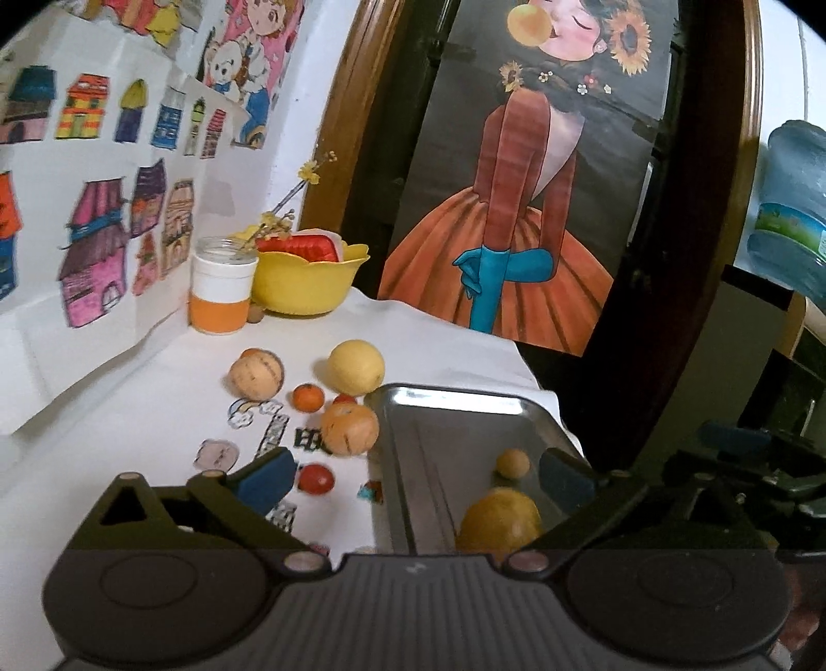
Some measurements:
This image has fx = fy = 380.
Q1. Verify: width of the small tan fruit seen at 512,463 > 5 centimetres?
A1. no

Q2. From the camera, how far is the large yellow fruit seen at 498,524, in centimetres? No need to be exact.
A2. That's 19 centimetres.

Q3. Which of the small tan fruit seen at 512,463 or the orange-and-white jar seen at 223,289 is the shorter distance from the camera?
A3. It's the small tan fruit.

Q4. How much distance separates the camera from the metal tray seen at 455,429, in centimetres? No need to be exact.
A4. Roughly 38 centimetres from the viewpoint.

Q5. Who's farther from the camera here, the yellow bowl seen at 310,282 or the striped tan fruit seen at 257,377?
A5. The yellow bowl is the more distant one.

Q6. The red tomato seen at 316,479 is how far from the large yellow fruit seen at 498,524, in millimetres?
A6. It comes to 128 millimetres.

